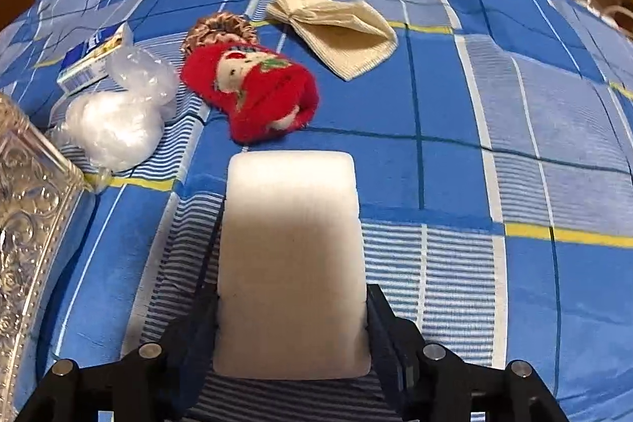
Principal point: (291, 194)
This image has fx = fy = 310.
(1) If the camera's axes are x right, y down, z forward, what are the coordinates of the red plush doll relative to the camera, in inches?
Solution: (-0.6, -2.2, 5.4)
